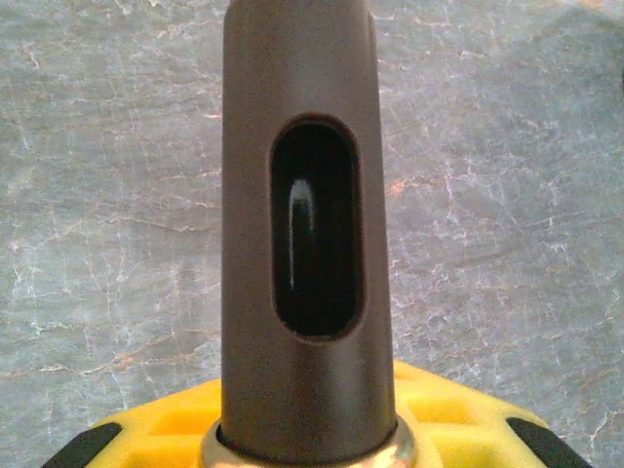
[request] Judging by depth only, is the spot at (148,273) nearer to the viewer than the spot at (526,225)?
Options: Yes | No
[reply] Yes
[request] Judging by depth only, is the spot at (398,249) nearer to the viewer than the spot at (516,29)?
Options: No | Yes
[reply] Yes
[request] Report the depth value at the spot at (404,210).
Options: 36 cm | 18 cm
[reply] 36 cm
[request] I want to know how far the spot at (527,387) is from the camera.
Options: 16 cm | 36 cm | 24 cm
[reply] 36 cm
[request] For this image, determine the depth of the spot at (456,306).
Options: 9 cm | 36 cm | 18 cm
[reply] 36 cm
